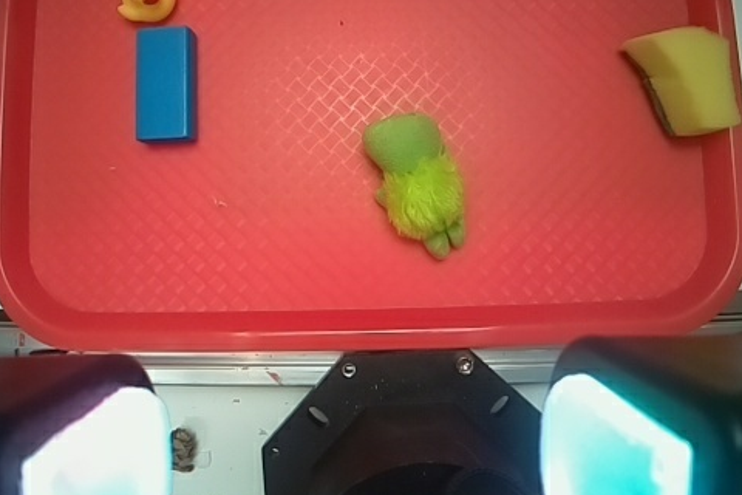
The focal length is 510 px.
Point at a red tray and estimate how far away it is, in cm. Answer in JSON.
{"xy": [551, 273], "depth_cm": 27.0}
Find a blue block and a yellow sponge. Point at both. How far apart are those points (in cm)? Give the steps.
Blue block: pixel (166, 84), depth ≈ 27.0 cm
Yellow sponge: pixel (687, 81), depth ≈ 25.1 cm
Offset in the image plane ≈ 27.1 cm
Depth offset = 27.0 - 25.1 = 1.9 cm
Distance = √(offset in the image plane² + depth offset²) = √(27.1² + 1.9²) = 27.2 cm
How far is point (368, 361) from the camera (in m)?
0.268
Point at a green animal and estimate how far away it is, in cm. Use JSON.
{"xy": [416, 181], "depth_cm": 25.3}
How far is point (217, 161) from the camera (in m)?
0.278
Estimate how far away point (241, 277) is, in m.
0.274
